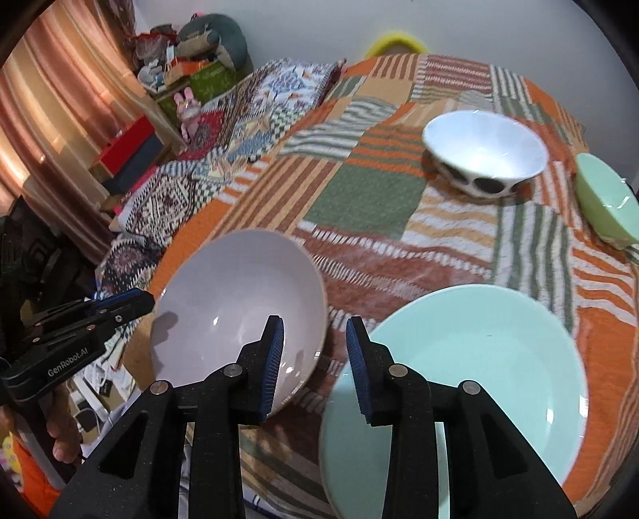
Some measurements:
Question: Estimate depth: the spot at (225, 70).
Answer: 105.2 cm

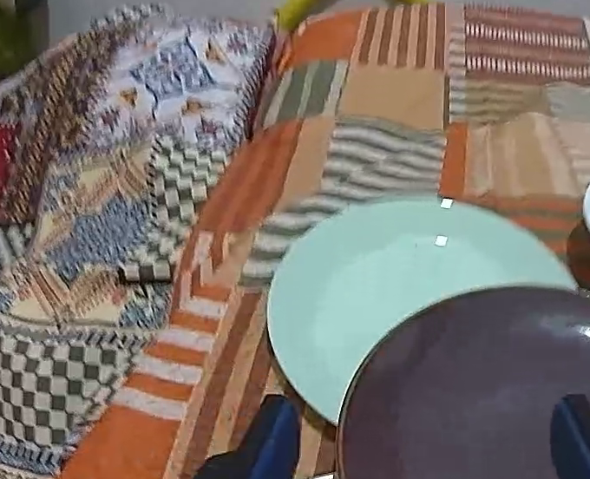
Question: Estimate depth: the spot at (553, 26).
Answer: 65.5 cm

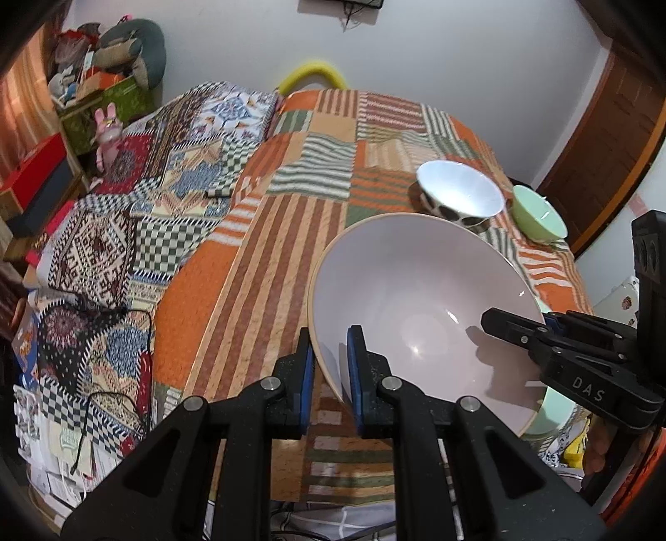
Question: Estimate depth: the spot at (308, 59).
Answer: 103.0 cm

